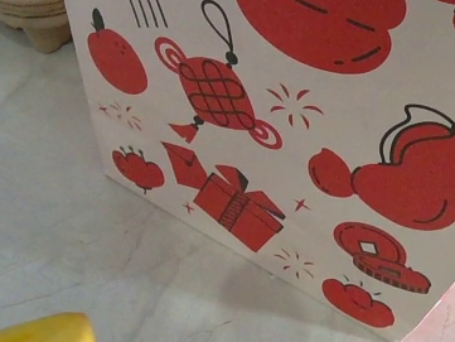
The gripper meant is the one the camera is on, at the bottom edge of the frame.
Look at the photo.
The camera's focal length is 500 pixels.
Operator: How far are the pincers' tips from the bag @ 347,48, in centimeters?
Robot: About 9.8 centimeters.
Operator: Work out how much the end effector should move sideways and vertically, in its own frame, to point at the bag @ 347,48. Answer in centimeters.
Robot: Right by 1.4 centimeters, up by 3.2 centimeters.
